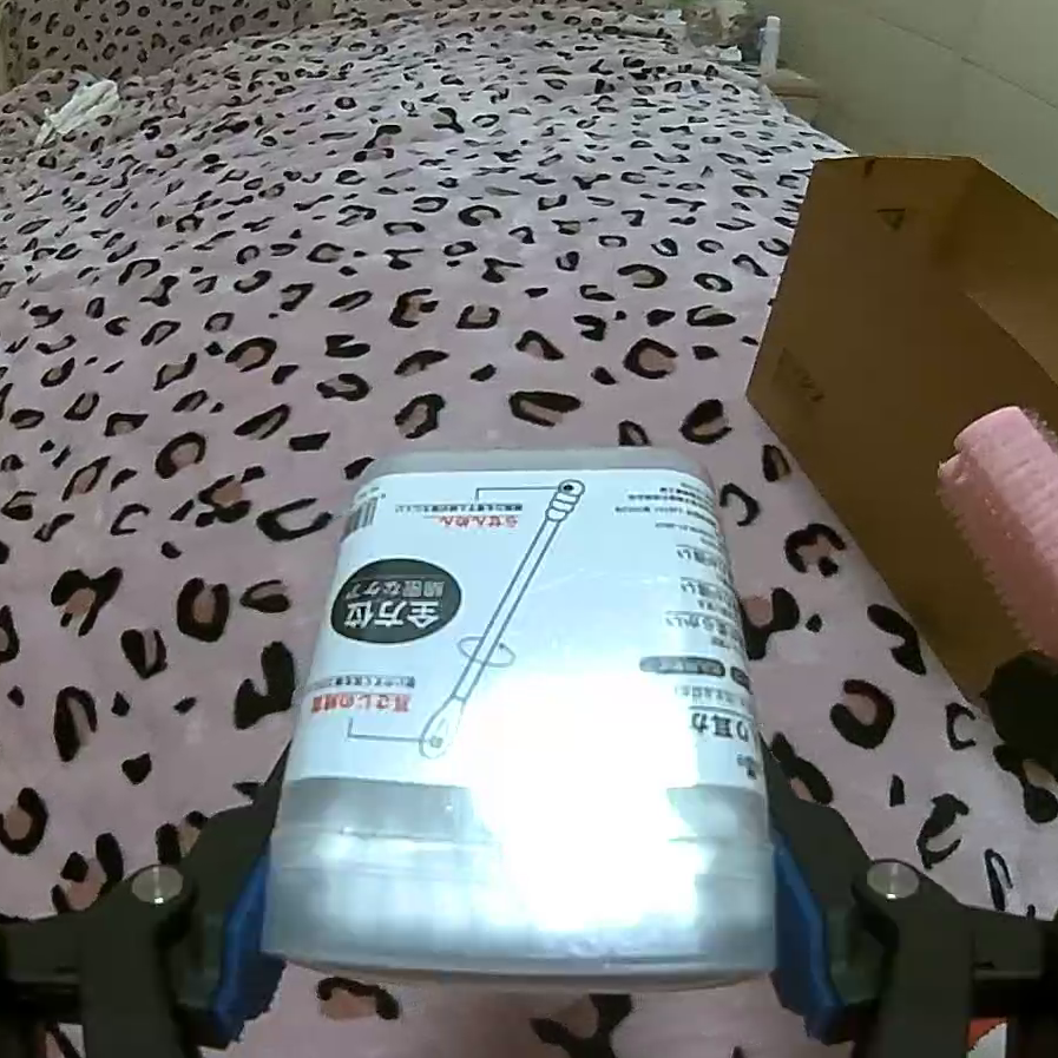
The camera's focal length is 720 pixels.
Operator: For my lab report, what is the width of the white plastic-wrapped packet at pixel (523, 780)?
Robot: 0.057 m.
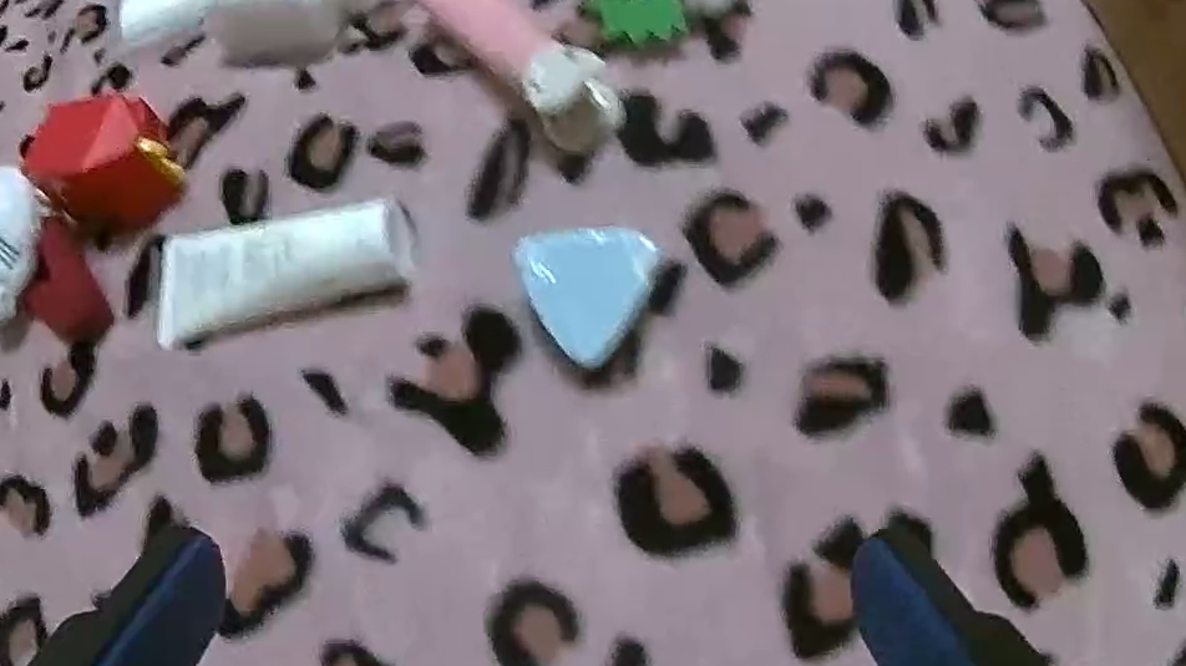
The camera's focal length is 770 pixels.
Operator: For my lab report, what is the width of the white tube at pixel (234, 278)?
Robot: 0.034 m.
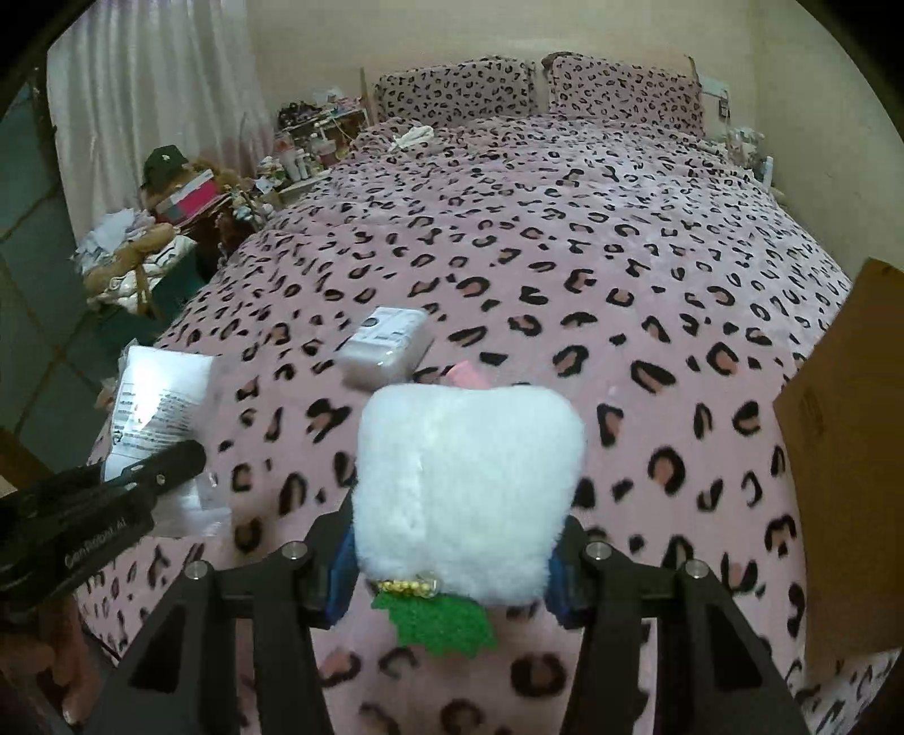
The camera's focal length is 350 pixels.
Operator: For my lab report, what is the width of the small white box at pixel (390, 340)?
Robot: 0.090 m.
